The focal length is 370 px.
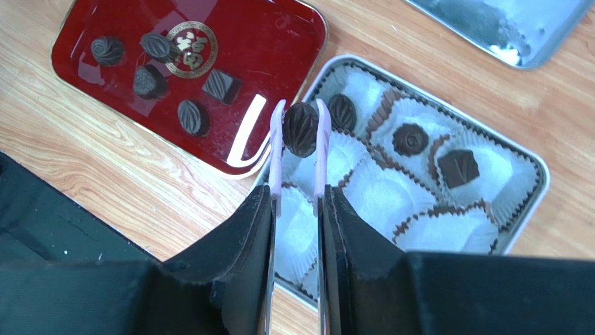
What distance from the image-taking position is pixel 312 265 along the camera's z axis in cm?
30.3

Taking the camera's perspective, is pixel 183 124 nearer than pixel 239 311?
No

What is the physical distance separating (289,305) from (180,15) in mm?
291

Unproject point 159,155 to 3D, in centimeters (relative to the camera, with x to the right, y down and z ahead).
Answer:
(-13.3, -1.2, 35.6)

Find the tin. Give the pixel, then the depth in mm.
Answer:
[542,178], 265 mm

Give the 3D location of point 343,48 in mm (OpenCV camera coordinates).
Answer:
(42, -108, 333)

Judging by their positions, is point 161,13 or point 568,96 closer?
point 568,96

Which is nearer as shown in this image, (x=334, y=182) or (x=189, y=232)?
(x=334, y=182)

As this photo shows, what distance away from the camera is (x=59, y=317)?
1.24 inches

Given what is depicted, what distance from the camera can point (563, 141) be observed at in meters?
0.310

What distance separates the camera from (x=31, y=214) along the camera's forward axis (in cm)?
37.1

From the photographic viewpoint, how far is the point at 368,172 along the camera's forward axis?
30.2cm

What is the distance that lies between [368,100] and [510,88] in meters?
0.121

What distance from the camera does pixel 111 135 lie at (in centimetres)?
36.2

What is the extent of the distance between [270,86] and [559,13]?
25.6cm

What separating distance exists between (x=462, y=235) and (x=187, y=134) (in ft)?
0.827

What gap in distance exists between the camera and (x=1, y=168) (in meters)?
0.375

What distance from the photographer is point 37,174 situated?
1.223 ft
